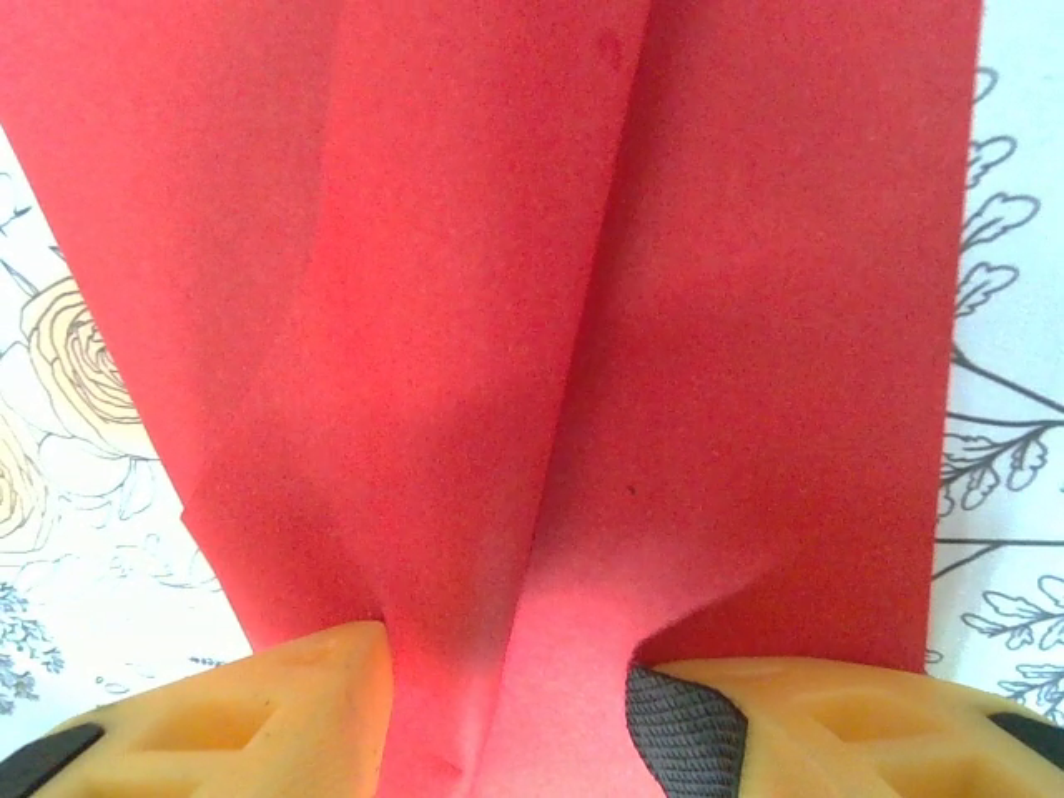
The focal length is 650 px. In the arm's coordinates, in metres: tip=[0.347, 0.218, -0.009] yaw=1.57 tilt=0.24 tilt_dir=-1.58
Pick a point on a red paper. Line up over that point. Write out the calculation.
Red paper: at (526, 320)
Where the gripper would land: (545, 645)
Error right in the picture ≈ 0.001 m
Error up in the picture ≈ 0.053 m
Picture right, in the arm's axes = (cos(yaw), sin(yaw)) = (cos(1.57), sin(1.57)) = (0.001, 1.000)
Picture up, in the arm's axes = (-sin(yaw), cos(yaw)) = (-1.000, 0.001)
Move = error right * picture right + error up * picture up = 0.001 * (0.001, 1.000) + 0.053 * (-1.000, 0.001) = (-0.053, 0.001) m
Goal = tip + move = (0.347, 0.218) + (-0.053, 0.001) = (0.294, 0.219) m
Length of the move = sqrt((-0.053)^2 + 0.001^2) = 0.053 m
Lined up to begin with (within 0.02 m)? 0.053 >= 0.02, so no
